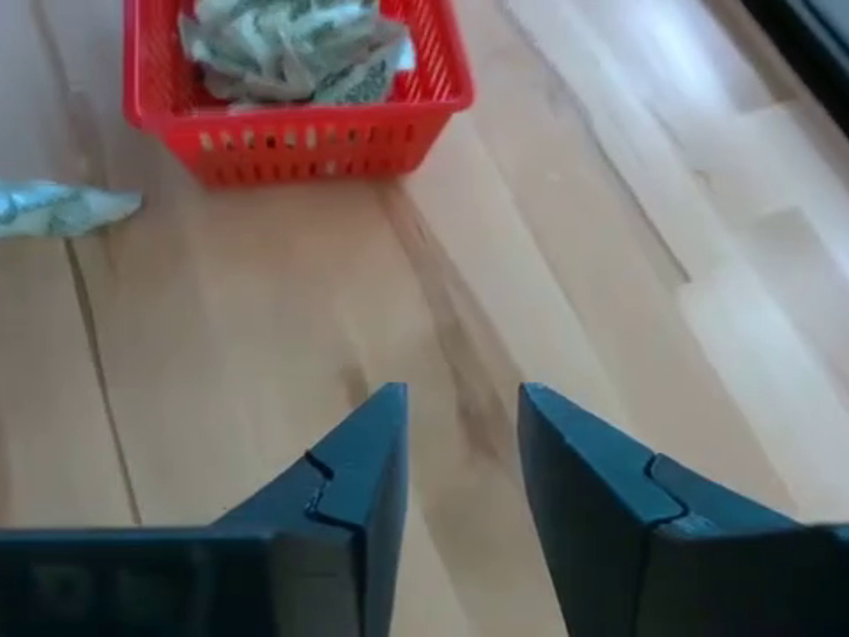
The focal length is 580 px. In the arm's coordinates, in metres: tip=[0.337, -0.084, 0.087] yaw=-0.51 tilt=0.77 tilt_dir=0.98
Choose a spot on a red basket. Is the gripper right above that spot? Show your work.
Red basket: at (289, 142)
Going straight down, the gripper lands at: (429, 482)
Offset right in the picture ≈ -0.053 m
Offset up in the picture ≈ 0.109 m
Picture right, in the arm's axes = (cos(yaw), sin(yaw)) = (cos(-0.51), sin(-0.51)) = (0.873, -0.488)
Picture up, in the arm's axes = (-sin(yaw), cos(yaw)) = (0.488, 0.873)
Move = offset right * picture right + offset up * picture up = -0.053 * (0.873, -0.488) + 0.109 * (0.488, 0.873) = (0.007, 0.121) m
Target = tip + move = (0.337, -0.084) + (0.007, 0.121) = (0.344, 0.037) m
Distance to move = sqrt(0.007^2 + 0.121^2) = 0.121 m
Lined up (within 0.02 m)? 0.121 >= 0.02, so no
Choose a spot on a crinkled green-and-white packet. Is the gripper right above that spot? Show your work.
Crinkled green-and-white packet: at (25, 209)
Going straight down, the gripper lands at: (429, 482)
Offset right in the picture ≈ -0.152 m
Offset up in the picture ≈ 0.094 m
Picture right, in the arm's axes = (cos(yaw), sin(yaw)) = (cos(-0.51), sin(-0.51)) = (0.873, -0.488)
Picture up, in the arm's axes = (-sin(yaw), cos(yaw)) = (0.488, 0.873)
Move = offset right * picture right + offset up * picture up = -0.152 * (0.873, -0.488) + 0.094 * (0.488, 0.873) = (-0.087, 0.156) m
Target = tip + move = (0.337, -0.084) + (-0.087, 0.156) = (0.250, 0.072) m
Distance to move = sqrt((-0.087)^2 + 0.156^2) = 0.179 m
Lined up (within 0.02 m)? 0.179 >= 0.02, so no
